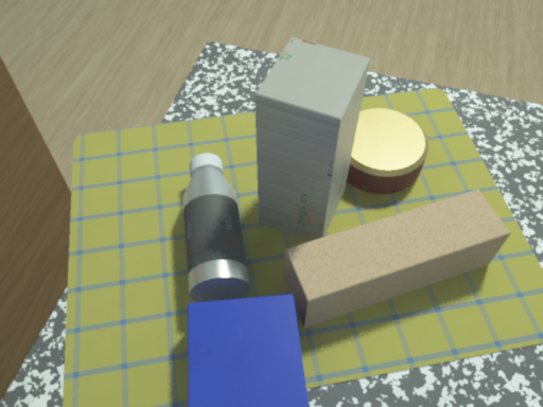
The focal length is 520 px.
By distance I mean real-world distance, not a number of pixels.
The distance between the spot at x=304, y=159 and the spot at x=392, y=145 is 13.7 cm.
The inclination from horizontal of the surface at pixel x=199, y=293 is 90 deg.
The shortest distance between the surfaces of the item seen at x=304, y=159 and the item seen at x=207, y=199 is 1.7 cm.
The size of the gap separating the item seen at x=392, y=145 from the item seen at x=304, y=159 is 0.7 cm.
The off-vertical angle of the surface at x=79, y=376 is 90 deg.
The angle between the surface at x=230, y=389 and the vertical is 90 deg.
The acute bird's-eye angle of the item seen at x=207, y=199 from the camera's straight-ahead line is 9 deg.
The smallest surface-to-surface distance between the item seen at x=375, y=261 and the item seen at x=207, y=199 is 3.0 cm.
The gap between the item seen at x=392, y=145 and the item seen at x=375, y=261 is 4.7 cm.
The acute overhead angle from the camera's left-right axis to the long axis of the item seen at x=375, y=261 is 20 deg.
